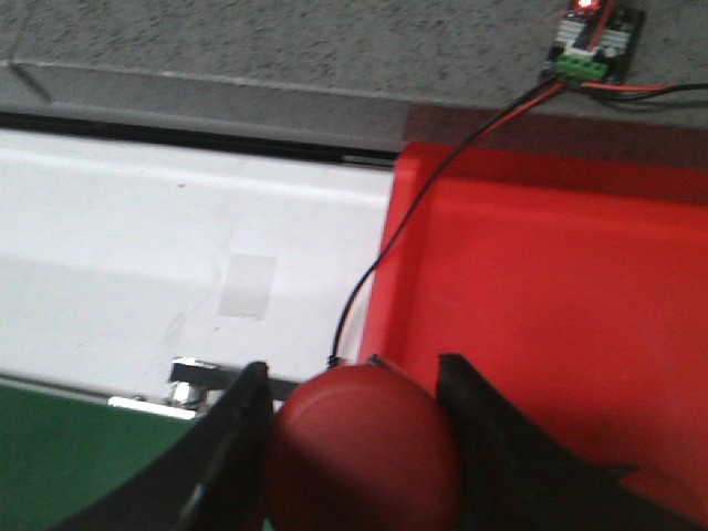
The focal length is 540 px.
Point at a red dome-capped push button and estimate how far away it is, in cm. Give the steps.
Location: (364, 447)
Opposite edges: (269, 447), (456, 447)
Size in the image = 456 - 269 = 187 px
Physical size ≈ 3.2 cm
Depth = focal length · physical size / size in the image = 540 · 3.2 / 187 = 9.2 cm
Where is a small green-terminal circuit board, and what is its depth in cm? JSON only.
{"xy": [592, 40], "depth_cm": 24.0}
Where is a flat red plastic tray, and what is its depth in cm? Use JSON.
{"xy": [553, 321], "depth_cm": 30.6}
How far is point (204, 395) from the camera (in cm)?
27.4
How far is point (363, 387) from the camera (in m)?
0.096
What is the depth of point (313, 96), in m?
0.272
